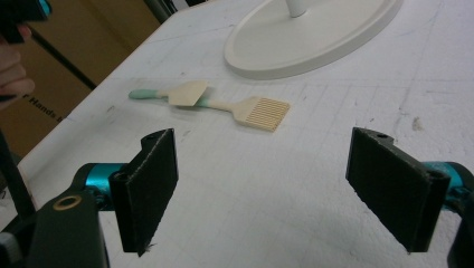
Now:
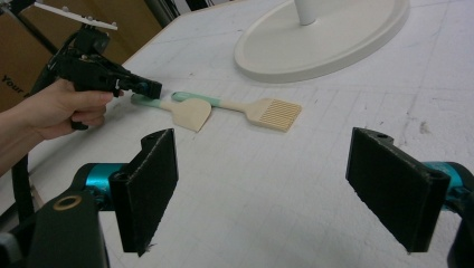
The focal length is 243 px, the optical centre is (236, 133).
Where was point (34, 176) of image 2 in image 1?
[31, 183]
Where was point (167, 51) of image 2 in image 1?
[160, 51]
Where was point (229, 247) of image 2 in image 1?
[212, 257]
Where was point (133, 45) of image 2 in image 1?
[134, 44]
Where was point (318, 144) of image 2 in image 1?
[305, 144]
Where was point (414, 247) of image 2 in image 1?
on the gripper
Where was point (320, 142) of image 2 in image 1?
[307, 142]
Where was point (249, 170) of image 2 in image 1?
[235, 173]
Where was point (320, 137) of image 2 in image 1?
[307, 137]
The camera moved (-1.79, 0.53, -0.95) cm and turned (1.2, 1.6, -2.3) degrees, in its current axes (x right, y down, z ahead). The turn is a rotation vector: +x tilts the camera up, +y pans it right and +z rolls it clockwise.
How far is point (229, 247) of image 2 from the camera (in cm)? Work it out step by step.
Same point in image 1: (212, 257)
Lens distortion: small
Corrected for the turn = (212, 257) rotated by (-1.2, -1.6, 2.3) degrees = (200, 263)
Parallax in x = 200 − 229 = -29 px
Pixels from centre = 200 − 236 = -36 px
Depth = (focal length × move right − pixels from centre × move ahead) / parallax = (243 × (-1.79) − (-36) × (-0.95)) / (-29) = (-434.97 − 34.2) / (-29) = -469.17 / (-29) = 16.2 cm
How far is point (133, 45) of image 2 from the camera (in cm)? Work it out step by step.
Same point in image 1: (134, 44)
Lens distortion: small
Corrected for the turn = (134, 44) rotated by (-1.2, -1.6, 2.3) degrees = (130, 45)
Parallax in x = 130 − 133 = -3 px, too small to triangulate
Estimated depth ≈ 196.6 cm
